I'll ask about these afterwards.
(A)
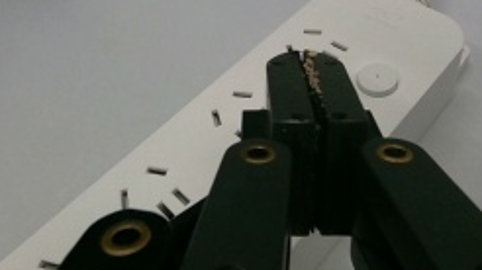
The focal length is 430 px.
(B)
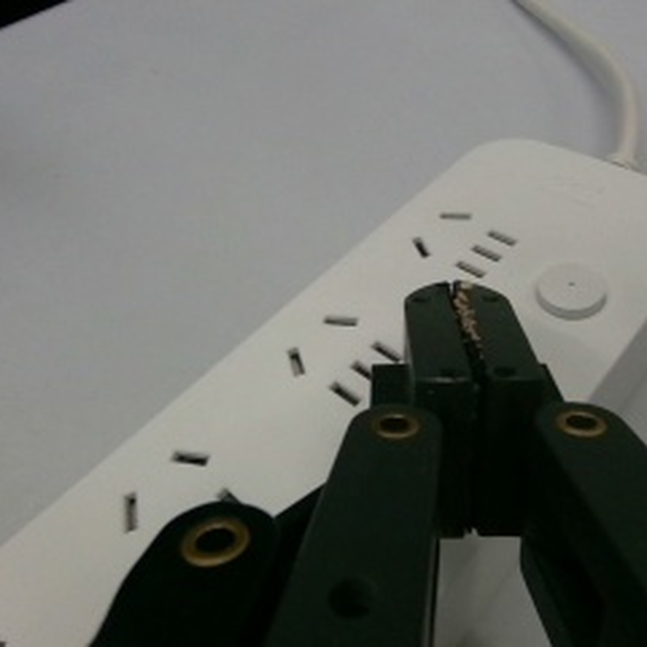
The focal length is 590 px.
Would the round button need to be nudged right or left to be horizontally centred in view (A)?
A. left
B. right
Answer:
A. left
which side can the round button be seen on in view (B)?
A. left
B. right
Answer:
B. right
